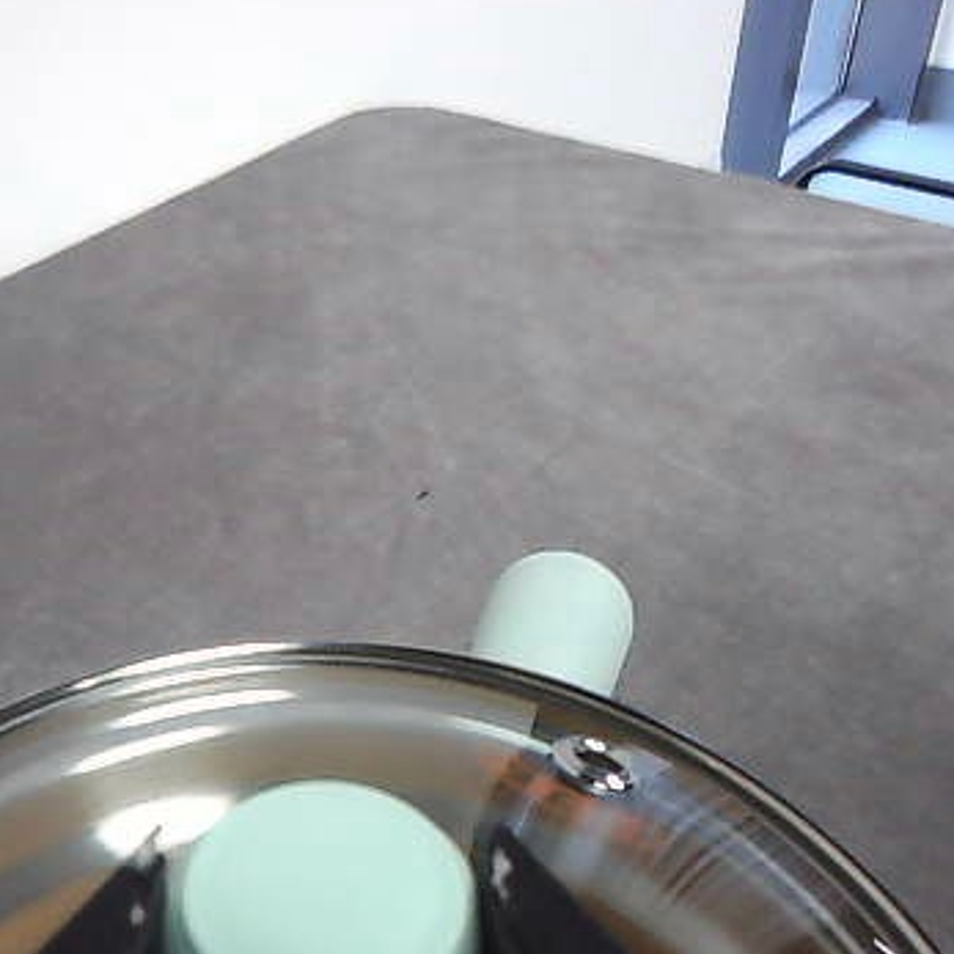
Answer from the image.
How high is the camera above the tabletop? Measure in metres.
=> 0.292 metres
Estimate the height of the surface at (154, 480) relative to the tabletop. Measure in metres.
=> 0.000 metres
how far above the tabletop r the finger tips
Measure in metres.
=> 0.186 metres
